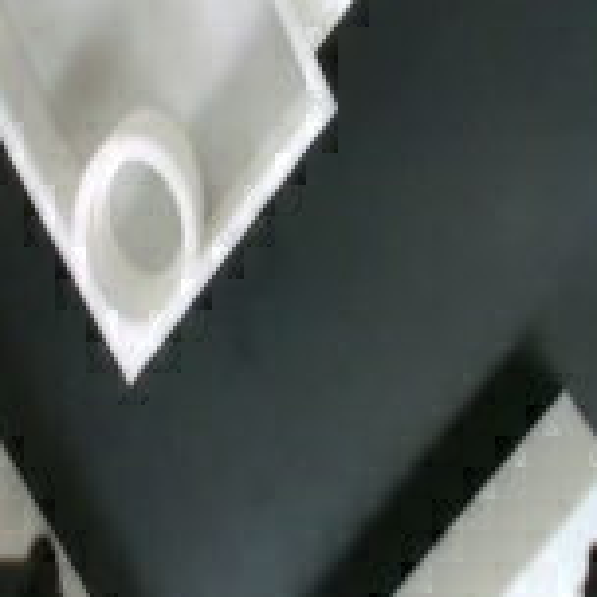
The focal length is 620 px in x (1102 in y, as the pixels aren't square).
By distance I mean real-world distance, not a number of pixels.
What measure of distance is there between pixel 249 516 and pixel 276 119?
7.7 centimetres

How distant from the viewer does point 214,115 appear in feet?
0.600

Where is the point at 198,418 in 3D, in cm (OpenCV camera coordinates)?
(-3.3, 2.2, 20.2)

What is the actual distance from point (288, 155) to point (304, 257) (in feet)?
0.126

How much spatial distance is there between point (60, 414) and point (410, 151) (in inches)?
4.75

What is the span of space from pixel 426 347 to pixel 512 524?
0.132ft

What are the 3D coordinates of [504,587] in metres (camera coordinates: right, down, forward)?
(0.062, 0.049, 0.189)

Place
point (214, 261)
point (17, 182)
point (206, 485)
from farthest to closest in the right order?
1. point (206, 485)
2. point (17, 182)
3. point (214, 261)

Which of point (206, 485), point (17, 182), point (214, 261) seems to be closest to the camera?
point (214, 261)

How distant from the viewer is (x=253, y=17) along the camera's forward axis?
17.8 centimetres

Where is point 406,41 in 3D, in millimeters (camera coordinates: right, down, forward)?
(32, -43, 185)

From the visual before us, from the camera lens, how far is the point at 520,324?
0.670 feet

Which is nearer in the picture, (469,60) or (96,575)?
(469,60)

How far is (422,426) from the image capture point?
20.8 cm

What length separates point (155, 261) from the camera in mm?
189

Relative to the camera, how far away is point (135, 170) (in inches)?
7.31

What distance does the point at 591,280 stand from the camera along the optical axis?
203mm

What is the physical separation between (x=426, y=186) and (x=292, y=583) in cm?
8.9

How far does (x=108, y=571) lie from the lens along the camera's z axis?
21.1 centimetres

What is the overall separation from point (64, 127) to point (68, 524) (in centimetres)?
7.6

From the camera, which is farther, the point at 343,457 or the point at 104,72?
the point at 343,457

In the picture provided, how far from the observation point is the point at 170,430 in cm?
20.3
